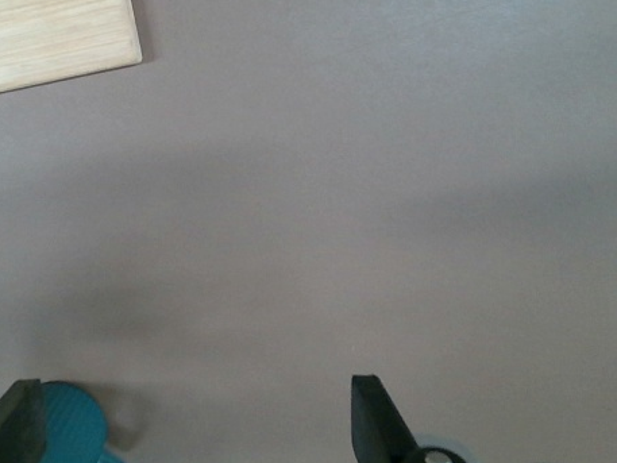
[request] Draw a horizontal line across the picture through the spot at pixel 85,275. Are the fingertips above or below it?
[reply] below
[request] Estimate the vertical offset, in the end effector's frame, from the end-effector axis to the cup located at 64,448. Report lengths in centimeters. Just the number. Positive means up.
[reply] -12
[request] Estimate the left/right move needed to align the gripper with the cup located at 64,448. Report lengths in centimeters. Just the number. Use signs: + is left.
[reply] 10
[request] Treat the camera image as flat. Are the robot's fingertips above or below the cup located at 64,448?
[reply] above
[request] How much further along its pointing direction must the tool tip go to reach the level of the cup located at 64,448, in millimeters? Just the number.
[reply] 163
